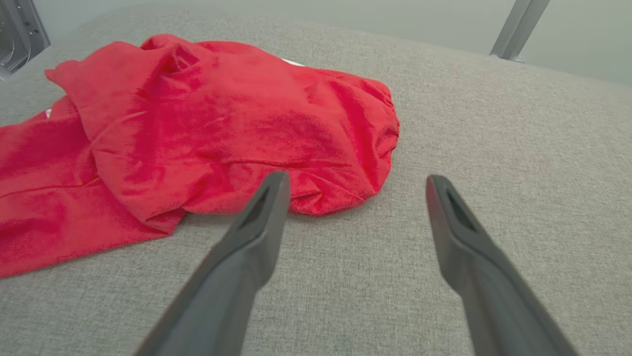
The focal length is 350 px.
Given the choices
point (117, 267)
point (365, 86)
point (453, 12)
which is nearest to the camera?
point (117, 267)

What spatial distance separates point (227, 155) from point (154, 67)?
2.57 inches

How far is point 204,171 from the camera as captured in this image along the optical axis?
18.8 centimetres

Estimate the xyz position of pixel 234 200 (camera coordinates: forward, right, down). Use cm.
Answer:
(18.0, -4.1, 1.1)

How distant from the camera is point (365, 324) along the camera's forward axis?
17.1 cm

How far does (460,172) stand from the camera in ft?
0.80

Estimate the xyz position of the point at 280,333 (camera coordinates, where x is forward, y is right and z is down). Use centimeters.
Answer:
(16.6, -1.7, 7.3)

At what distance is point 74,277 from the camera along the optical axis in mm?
173

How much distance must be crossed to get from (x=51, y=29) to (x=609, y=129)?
0.93 meters

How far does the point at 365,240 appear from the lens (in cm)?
19.9

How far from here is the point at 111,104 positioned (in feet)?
0.61

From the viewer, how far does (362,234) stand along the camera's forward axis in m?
0.20

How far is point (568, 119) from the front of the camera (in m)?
0.31

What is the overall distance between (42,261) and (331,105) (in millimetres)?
174

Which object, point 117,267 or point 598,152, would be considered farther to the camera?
point 598,152

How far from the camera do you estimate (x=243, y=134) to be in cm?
18.6

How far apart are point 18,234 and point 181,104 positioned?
101mm

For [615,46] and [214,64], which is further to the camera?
[615,46]

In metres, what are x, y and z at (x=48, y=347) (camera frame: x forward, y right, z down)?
(0.154, -0.115, 0.073)

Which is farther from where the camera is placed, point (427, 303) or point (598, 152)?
point (598, 152)

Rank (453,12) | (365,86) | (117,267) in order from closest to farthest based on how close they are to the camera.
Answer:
(117,267), (365,86), (453,12)

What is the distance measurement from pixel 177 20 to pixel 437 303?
34.2 cm

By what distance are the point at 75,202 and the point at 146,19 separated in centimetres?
23.4
